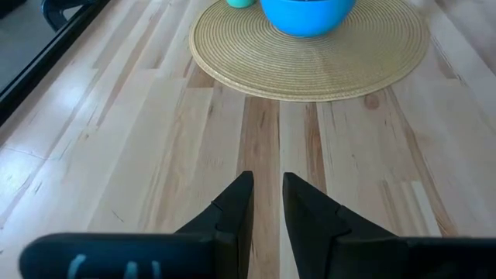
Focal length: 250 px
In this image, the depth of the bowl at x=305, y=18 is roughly thirty-four centimetres.
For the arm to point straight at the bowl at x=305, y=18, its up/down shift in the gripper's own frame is ten centimetres up.
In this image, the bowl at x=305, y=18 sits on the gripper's right.
